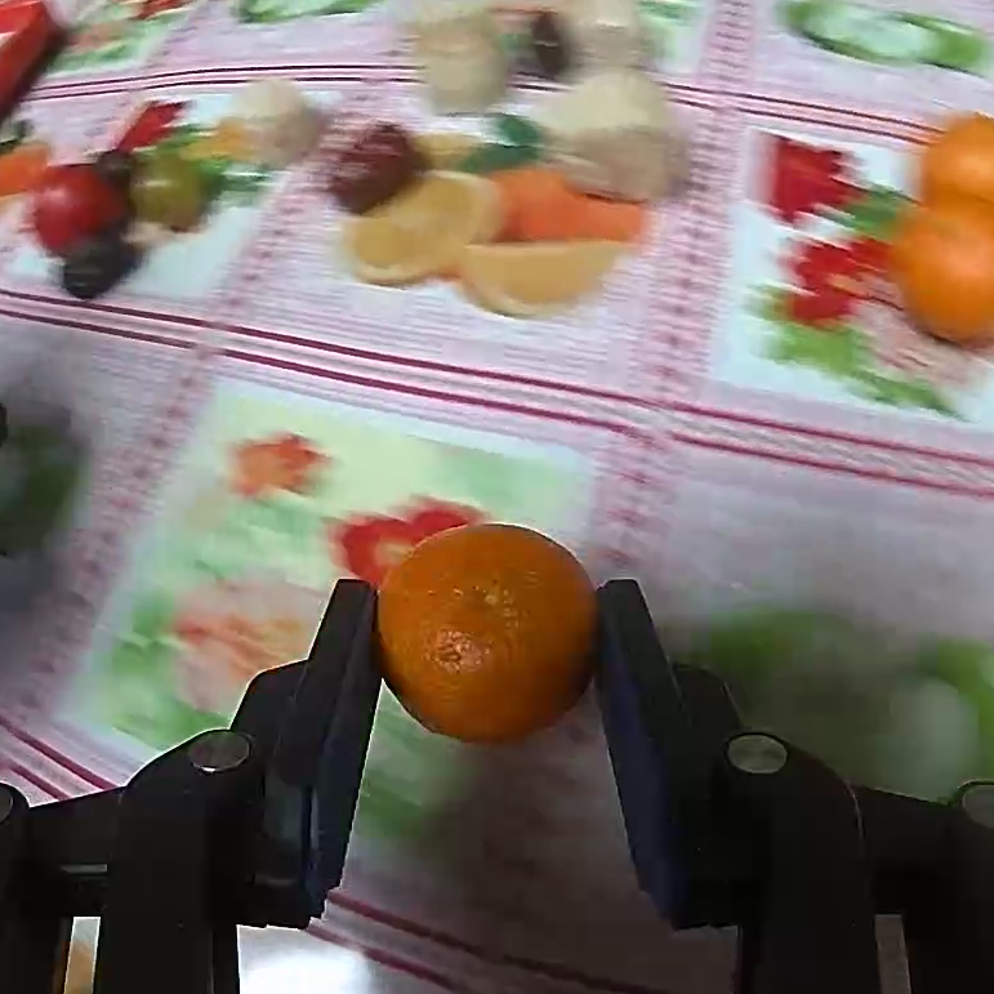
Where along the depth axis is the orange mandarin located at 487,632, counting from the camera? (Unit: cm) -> The estimated depth of the orange mandarin located at 487,632 from the camera is 10.2 centimetres.
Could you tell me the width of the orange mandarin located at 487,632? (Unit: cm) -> The orange mandarin located at 487,632 is approximately 3.1 centimetres in width.
